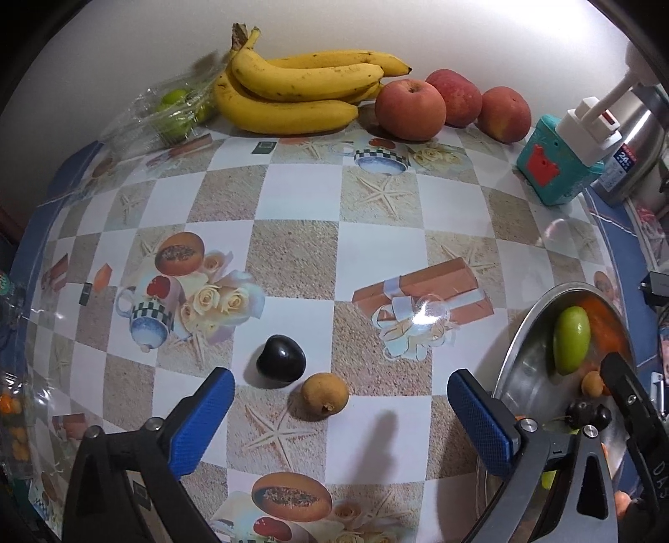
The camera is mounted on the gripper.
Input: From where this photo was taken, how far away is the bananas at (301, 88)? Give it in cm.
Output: About 18.2 centimeters from the camera.
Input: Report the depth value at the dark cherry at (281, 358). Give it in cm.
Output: Approximately 13.8 centimeters.
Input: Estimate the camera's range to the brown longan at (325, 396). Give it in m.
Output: The brown longan at (325, 396) sits about 0.130 meters away.
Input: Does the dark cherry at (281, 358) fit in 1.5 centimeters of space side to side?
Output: No
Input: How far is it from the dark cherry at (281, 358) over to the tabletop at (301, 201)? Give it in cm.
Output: I get 12.4 centimeters.
